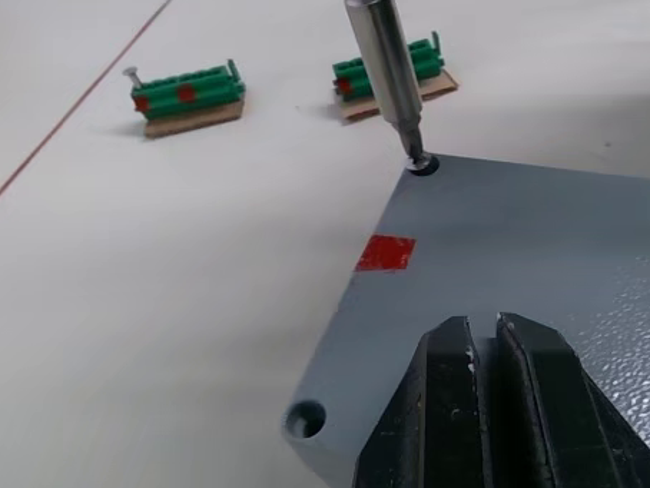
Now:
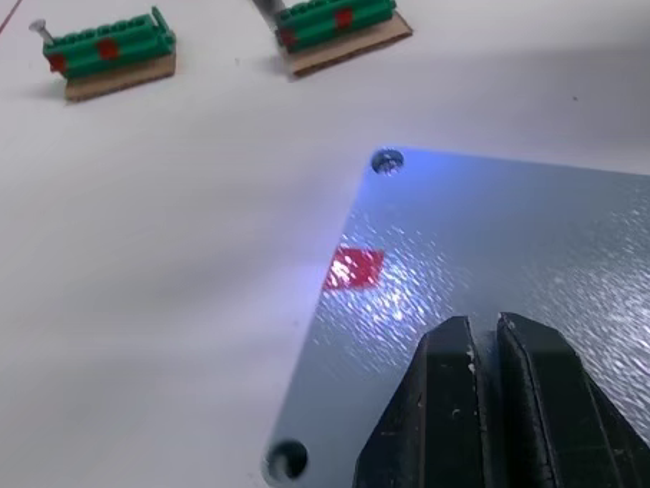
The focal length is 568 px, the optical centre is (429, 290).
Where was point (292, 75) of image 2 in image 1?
[345, 119]
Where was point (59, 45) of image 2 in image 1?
[145, 88]
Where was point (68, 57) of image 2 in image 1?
[151, 99]
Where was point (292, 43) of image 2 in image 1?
[348, 92]
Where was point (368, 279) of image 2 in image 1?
[399, 263]
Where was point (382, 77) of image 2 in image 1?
[427, 124]
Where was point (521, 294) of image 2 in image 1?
[538, 276]
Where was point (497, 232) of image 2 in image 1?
[518, 225]
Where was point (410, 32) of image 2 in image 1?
[455, 86]
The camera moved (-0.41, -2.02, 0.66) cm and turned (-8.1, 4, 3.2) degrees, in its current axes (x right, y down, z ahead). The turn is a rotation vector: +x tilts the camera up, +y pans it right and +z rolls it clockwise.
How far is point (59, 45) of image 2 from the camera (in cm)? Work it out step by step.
Match in image 1: (145, 88)
Lens distortion: too large to triangulate
Depth by eye ~ 22.3 cm
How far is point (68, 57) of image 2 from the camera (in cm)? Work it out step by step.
Match in image 1: (151, 99)
Lens distortion: too large to triangulate
Depth by eye ~ 22.3 cm
